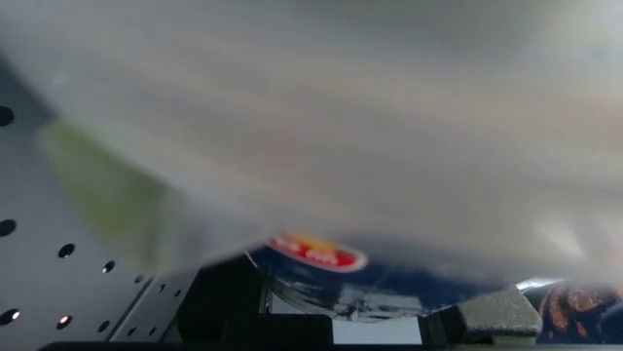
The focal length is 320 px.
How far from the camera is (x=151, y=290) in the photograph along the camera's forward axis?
16.2 centimetres

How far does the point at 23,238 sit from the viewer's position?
0.097 meters

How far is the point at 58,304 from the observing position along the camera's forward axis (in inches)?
4.54

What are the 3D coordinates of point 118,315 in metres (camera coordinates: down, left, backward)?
(0.063, 0.090, -0.146)

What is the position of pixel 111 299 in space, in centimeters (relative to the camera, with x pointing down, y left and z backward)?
(5.3, 8.9, -13.9)

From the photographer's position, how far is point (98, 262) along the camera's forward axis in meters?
0.126

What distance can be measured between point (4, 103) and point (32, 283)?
0.059 meters

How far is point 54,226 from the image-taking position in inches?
4.11

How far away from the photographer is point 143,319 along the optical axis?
0.165 meters

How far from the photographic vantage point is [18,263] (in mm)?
98

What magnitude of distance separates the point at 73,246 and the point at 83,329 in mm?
43

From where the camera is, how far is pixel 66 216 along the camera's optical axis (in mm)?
107

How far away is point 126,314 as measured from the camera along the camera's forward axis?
0.495 ft

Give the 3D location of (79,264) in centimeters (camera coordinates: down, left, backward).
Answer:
(3.2, 8.7, -11.8)
